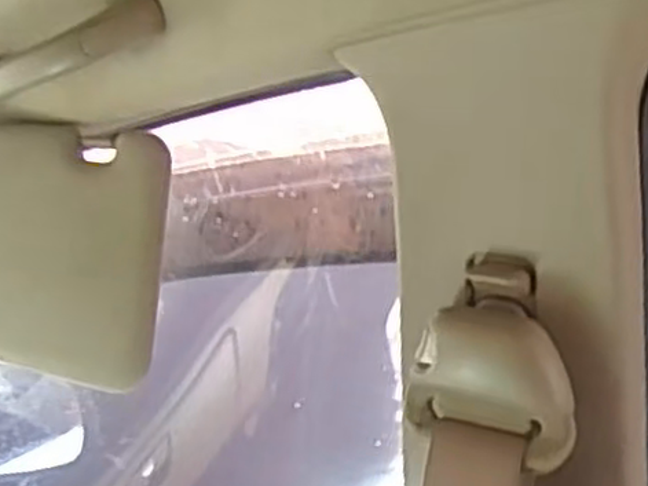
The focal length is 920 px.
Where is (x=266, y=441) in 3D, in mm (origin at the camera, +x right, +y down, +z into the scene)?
(-111, 377, 1722)

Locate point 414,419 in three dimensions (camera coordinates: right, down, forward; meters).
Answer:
(0.045, 0.090, 0.471)

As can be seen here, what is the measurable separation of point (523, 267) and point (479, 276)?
0.022 metres

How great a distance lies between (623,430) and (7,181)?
40.6 centimetres

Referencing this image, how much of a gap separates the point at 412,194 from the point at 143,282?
18.0 centimetres

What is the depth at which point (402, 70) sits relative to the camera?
0.452 metres

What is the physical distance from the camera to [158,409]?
4.651 ft

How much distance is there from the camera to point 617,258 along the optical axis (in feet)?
1.404

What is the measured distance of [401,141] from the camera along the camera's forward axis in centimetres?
46.3

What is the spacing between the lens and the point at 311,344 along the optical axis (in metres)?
1.741

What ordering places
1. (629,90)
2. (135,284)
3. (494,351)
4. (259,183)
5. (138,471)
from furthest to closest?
1. (138,471)
2. (259,183)
3. (135,284)
4. (494,351)
5. (629,90)

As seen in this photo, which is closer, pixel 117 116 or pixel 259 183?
pixel 117 116

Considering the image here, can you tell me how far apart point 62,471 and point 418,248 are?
0.992m

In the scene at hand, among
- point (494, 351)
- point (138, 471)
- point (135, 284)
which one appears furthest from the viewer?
point (138, 471)

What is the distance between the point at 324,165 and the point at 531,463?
9.28 inches

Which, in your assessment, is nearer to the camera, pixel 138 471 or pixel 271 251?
pixel 271 251

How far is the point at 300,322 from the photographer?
1731mm

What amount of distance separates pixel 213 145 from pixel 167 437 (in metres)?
0.861

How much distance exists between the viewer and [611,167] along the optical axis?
0.413 metres

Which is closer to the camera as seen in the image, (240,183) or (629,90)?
(629,90)

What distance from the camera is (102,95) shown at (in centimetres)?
56.6

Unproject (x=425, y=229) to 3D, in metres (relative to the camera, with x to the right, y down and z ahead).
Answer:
(0.050, -0.006, 0.469)

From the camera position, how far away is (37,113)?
1.937 ft
